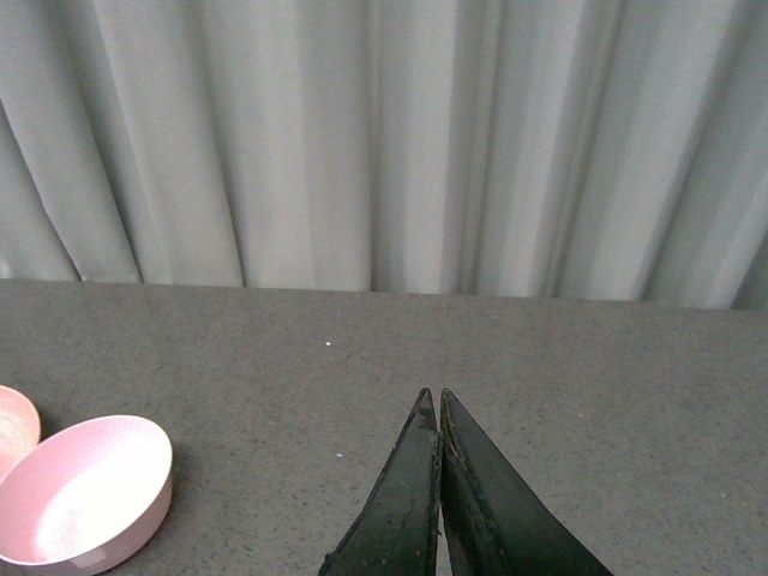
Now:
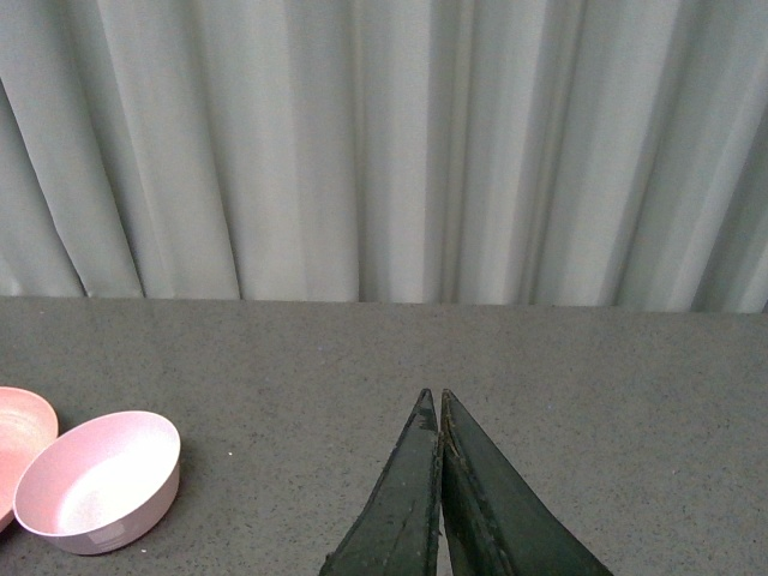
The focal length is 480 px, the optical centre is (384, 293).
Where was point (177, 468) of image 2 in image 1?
[168, 481]
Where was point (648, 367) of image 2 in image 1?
[688, 372]
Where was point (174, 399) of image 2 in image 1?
[169, 397]
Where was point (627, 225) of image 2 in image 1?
[666, 213]
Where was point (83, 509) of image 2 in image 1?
[63, 530]
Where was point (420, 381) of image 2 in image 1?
[438, 382]
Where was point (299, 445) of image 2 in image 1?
[304, 455]
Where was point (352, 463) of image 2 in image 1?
[362, 477]
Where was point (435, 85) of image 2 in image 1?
[460, 53]
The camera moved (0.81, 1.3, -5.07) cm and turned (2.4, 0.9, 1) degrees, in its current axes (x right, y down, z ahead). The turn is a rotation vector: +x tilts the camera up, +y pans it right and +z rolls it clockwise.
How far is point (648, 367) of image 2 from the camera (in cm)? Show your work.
Match in image 1: (688, 372)
Lens distortion: small
With the camera's turn undone = (688, 372) rotated by (-2.4, -0.9, -1) degrees = (681, 387)
Shift in x = 681 - 648 = 33 px
Pixels from centre = 681 - 384 = 297 px
Depth = (focal length * move right - pixels from centre * move ahead) / shift = (480 * 0.81 - 297 * (-5.07)) / 33 = (388.8 - (-1505.79)) / 33 = 1894.59 / 33 = 57.4 cm
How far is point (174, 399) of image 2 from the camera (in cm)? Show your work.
Match in image 1: (169, 397)
Lens distortion: small
With the camera's turn undone = (169, 397) rotated by (-2.4, -0.9, -1) degrees = (160, 423)
Shift in y = 423 - 399 = 24 px
Pixels from centre = 423 - 293 = 130 px
Depth = (focal length * move down - pixels from centre * move ahead) / shift = (480 * 1.3 - 130 * (-5.07)) / 24 = (624 - (-659.1)) / 24 = 1283.1 / 24 = 53.5 cm
